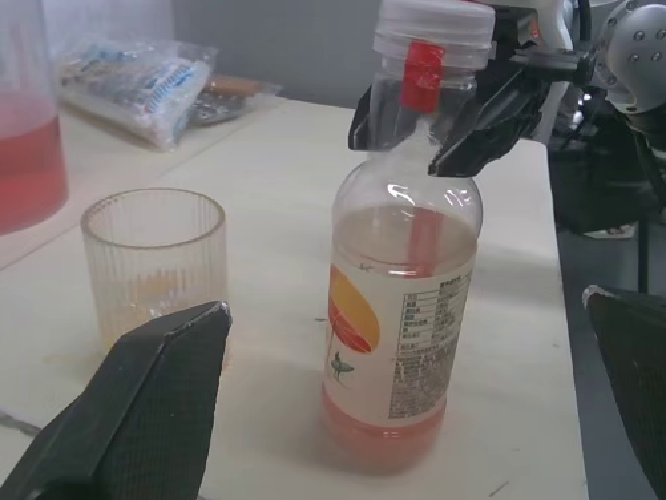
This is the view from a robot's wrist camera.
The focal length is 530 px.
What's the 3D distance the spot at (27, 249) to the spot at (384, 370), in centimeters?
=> 31.5 centimeters
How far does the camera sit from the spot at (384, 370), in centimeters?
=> 22.2 centimeters
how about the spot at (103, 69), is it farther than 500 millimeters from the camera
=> yes
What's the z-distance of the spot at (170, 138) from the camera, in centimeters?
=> 58.5 centimeters
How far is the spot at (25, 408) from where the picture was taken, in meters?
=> 0.269 meters
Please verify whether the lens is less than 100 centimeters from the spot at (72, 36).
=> yes
